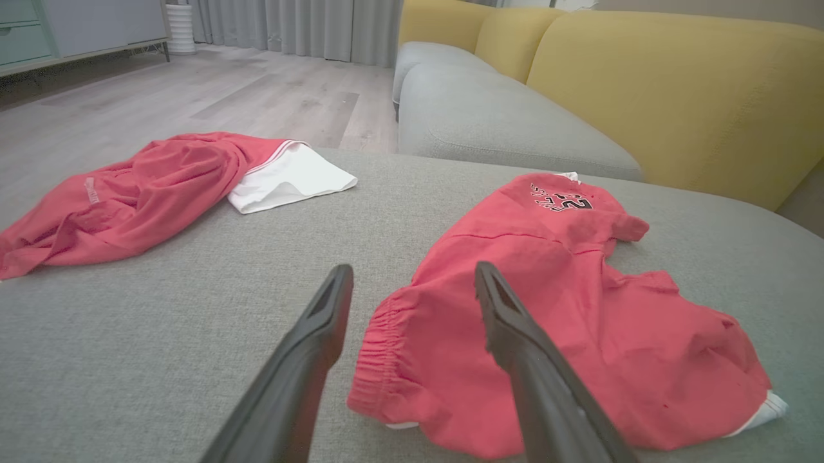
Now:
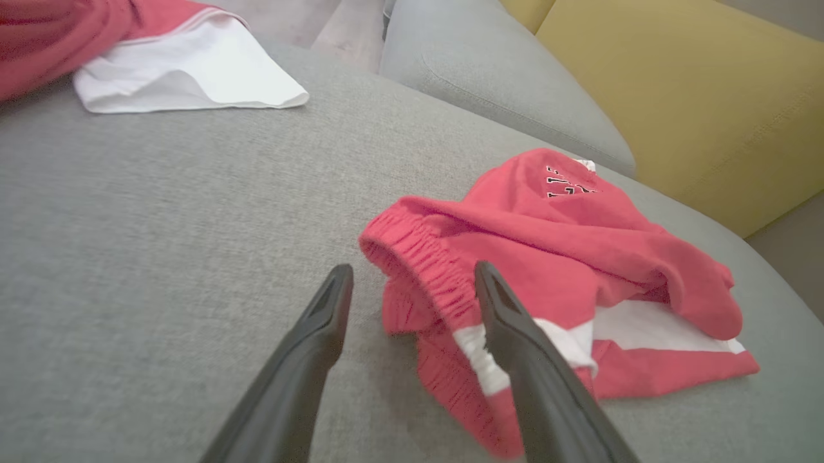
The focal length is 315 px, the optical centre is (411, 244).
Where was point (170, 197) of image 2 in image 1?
[297, 248]
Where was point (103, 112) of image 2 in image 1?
[249, 212]
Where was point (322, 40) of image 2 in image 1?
[348, 134]
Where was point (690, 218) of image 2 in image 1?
[687, 200]
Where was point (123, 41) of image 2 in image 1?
[246, 172]
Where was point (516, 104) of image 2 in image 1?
[513, 146]
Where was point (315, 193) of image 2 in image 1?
[373, 233]
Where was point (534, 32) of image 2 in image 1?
[524, 82]
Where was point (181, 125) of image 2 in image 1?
[290, 211]
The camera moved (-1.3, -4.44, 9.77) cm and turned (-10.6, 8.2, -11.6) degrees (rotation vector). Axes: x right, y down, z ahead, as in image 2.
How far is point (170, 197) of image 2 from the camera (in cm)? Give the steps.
Match in image 1: (297, 248)
Lens distortion: small
Without the rotation = (297, 248) rotated by (10.6, -8.2, 11.6) degrees = (248, 158)
Disparity in x = 248 - 170 = 78 px
Pixels from centre = 248 - 411 = -163 px
Depth = (focal length * move right - pixels from centre * move ahead) / disparity = (315 * (-1.3) - (-163) * 9.77) / 78 = (-409.5 - (-1592.51)) / 78 = 1183.01 / 78 = 15.2 cm
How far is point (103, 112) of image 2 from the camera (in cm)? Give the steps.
Match in image 1: (249, 212)
Lens distortion: too large to triangulate
Depth by eye ≈ 16.0 cm
